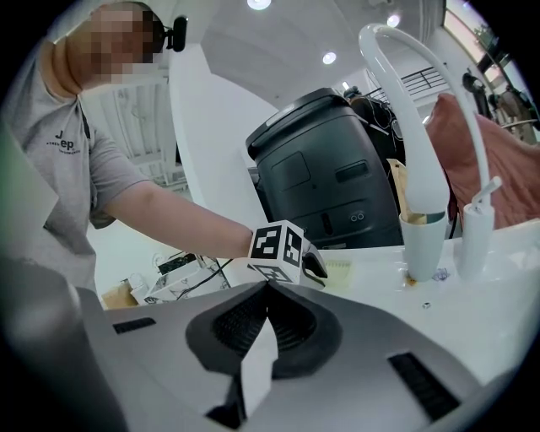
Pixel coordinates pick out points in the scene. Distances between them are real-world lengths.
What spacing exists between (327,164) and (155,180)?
398.0 cm

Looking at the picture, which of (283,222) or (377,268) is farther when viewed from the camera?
(377,268)

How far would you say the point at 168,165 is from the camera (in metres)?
2.132

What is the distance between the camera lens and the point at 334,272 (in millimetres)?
277

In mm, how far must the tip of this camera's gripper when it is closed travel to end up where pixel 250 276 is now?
439

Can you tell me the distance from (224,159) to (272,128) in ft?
0.791

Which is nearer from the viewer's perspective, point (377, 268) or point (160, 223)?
point (160, 223)

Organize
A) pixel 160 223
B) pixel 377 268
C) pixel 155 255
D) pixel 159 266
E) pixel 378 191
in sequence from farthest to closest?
pixel 155 255 → pixel 159 266 → pixel 378 191 → pixel 377 268 → pixel 160 223

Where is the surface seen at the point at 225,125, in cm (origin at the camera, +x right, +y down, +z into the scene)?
(-22.3, -46.1, 54.2)

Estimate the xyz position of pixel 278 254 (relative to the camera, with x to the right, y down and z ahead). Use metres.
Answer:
(0.011, 0.051, 0.167)

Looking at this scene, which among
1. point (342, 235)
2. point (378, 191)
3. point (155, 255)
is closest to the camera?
point (378, 191)

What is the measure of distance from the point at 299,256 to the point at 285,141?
18.56 inches

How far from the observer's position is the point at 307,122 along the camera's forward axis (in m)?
0.415

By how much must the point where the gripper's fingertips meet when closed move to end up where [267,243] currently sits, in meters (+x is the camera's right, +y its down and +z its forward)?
(0.004, -0.013, 0.082)

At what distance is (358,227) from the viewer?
0.422 m

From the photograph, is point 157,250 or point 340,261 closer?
point 340,261

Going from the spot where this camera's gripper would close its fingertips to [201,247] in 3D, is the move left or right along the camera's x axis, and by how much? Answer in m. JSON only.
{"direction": "left", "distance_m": 0.127}

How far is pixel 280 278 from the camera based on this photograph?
19.2 cm

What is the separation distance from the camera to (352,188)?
40.7 cm

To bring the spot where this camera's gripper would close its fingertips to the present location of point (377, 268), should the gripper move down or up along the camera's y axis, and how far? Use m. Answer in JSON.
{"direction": "down", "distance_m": 0.058}

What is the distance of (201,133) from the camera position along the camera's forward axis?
456 millimetres

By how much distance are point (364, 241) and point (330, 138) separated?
0.407 metres

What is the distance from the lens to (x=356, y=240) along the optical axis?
0.432 metres

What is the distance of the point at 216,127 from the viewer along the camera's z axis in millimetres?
507

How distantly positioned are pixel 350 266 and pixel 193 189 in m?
0.630

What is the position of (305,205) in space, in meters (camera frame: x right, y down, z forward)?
(0.145, -0.047, 0.517)

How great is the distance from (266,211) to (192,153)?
0.420 m
